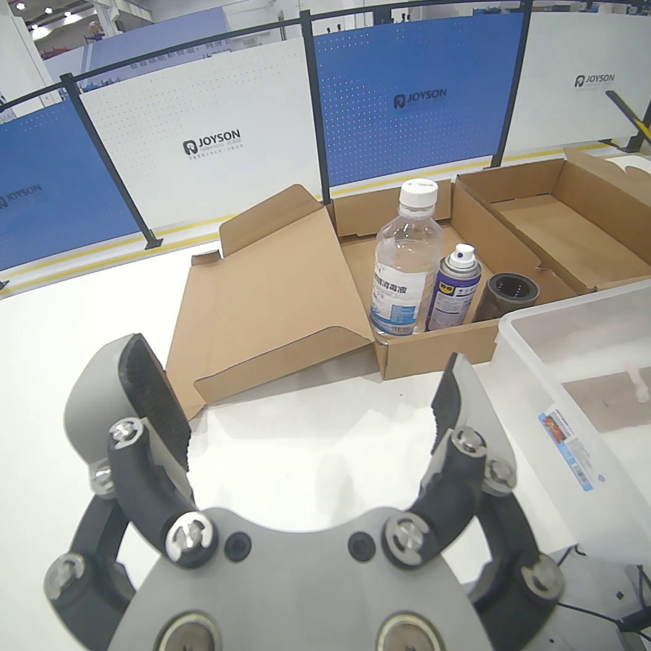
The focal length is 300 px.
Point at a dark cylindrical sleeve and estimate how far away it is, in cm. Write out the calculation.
Position in the image: (505, 295)
Edges: (479, 302), (534, 282)
Span in the image = √((534 − 479)² + (302 − 282)²) = 59 px
Actual span ≈ 5.9 cm
Depth = focal length × actual span ÷ span in the image = 300 × 5.9 ÷ 59 = 30.0 cm
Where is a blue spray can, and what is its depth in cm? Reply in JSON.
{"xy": [452, 288], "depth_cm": 30.6}
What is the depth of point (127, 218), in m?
2.293
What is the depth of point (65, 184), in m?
2.035
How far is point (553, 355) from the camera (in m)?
0.317
